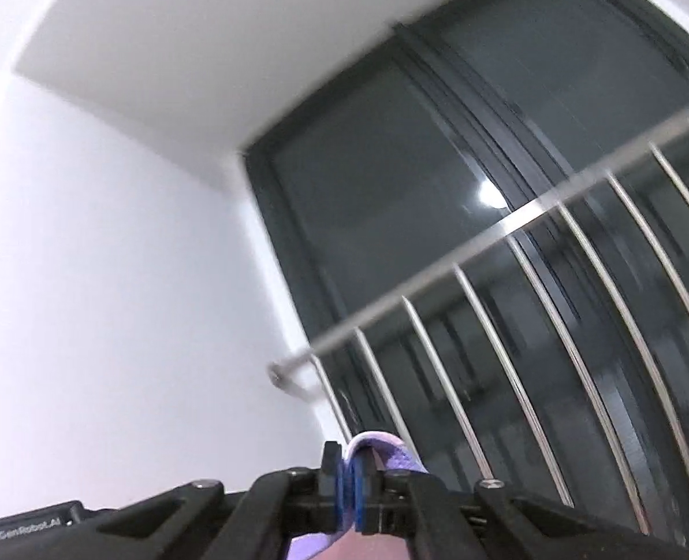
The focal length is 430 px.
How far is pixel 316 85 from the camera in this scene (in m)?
1.381

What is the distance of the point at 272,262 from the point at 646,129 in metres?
1.112

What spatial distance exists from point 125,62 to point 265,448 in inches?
45.04

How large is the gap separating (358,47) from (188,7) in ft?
1.833

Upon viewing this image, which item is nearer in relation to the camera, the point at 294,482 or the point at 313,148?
the point at 294,482

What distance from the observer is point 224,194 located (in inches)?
55.48

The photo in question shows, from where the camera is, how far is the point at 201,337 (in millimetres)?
942

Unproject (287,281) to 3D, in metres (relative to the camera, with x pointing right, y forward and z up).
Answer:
(-0.166, 1.259, -0.002)

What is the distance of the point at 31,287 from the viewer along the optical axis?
64.0 cm

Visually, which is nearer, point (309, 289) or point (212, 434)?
point (212, 434)

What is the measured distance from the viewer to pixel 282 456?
36.03 inches

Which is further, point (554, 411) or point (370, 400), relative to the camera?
point (370, 400)

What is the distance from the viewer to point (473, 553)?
0.056m

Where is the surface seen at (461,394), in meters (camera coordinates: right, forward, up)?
(0.259, 0.896, -0.246)

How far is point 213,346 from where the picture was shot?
956 mm

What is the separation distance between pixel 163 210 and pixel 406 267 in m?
0.665

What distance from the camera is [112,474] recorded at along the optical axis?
0.570 meters

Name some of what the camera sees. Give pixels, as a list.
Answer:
- purple garment [388, 452]
